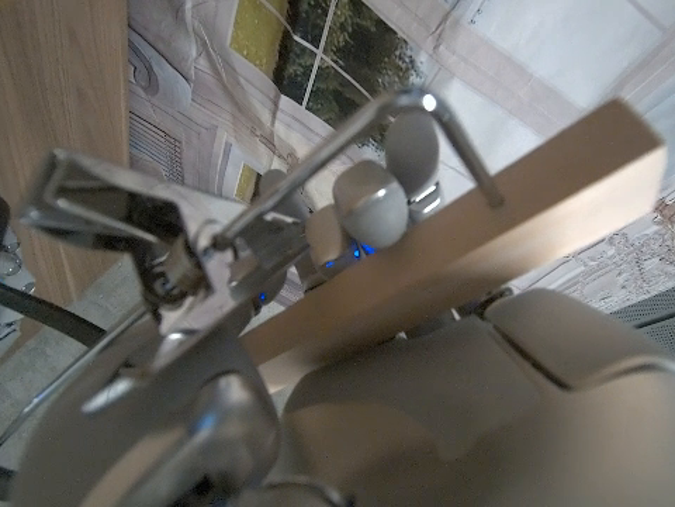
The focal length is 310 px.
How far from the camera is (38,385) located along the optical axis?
683 millimetres

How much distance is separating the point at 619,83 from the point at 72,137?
0.72 m

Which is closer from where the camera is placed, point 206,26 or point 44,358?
point 206,26

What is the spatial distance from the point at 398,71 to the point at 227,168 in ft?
1.30

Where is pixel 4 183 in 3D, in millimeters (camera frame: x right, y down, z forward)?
(-453, -87, 446)

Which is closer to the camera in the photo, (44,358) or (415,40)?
(415,40)

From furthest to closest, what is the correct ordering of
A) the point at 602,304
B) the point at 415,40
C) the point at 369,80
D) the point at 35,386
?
the point at 35,386 > the point at 602,304 > the point at 369,80 > the point at 415,40

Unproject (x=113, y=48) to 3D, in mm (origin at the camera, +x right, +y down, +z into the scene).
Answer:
(-328, -276, 478)

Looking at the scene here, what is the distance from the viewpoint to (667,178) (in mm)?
341

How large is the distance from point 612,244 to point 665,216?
0.190ft

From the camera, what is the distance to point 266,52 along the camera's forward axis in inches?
16.78

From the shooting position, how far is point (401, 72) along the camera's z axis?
343 millimetres

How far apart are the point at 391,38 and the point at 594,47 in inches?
7.48

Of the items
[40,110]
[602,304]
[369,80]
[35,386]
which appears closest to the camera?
[369,80]

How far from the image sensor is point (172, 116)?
580 mm

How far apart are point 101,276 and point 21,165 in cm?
45.9

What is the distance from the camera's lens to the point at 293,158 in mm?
515

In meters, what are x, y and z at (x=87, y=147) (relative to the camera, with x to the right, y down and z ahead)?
(-0.417, -0.163, 0.543)

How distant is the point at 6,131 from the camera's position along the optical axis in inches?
16.03

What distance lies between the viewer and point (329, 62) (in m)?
0.39

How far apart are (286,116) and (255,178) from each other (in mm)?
178

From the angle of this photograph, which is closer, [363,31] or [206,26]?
[363,31]

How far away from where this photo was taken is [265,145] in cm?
55.2
